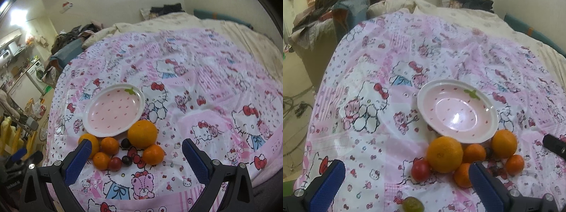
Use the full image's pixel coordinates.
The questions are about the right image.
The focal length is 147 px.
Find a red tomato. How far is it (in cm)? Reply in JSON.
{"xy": [421, 169], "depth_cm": 22.0}
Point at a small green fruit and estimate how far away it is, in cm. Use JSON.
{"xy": [413, 207], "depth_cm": 17.4}
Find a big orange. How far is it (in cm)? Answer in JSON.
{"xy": [445, 155], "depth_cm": 21.8}
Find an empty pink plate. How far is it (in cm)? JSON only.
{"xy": [429, 95], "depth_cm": 34.8}
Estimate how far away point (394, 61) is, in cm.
43.4
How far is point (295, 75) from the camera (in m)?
1.25
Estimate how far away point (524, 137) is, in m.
0.29
